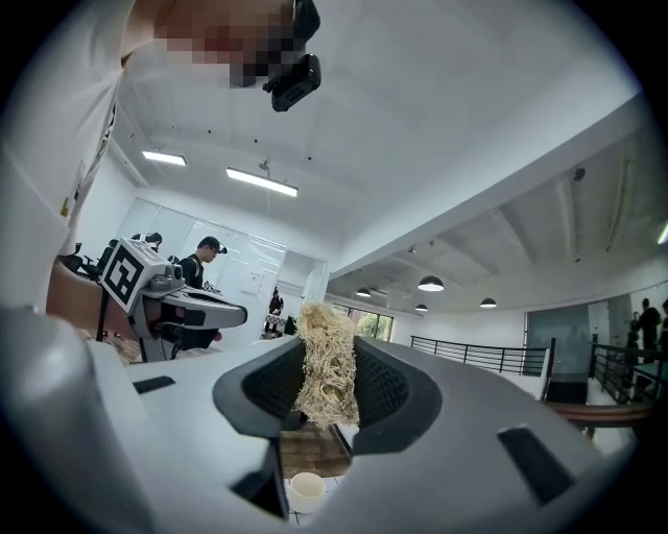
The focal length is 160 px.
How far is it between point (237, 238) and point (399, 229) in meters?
3.02

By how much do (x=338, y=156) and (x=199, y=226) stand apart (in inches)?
123.10

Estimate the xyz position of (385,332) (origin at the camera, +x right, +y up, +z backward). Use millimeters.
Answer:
(2691, -3439, -7002)

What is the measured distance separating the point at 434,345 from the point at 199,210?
30.676ft

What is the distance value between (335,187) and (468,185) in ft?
8.16

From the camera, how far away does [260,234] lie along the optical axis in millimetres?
3162

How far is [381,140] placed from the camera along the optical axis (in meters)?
1.96

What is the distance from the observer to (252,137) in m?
2.24

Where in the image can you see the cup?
[307, 489]

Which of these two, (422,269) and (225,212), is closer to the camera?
(225,212)

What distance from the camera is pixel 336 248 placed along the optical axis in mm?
3604

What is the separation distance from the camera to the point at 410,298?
22.565 feet

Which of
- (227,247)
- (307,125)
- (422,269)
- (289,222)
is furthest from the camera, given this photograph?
(422,269)

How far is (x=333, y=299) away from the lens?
6.10 m

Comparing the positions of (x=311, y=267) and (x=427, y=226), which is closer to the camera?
(x=427, y=226)

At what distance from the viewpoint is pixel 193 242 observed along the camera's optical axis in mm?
2664

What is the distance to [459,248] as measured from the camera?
354.0 cm

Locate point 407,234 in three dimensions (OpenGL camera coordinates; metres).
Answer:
(0.745, 0.259, -1.412)
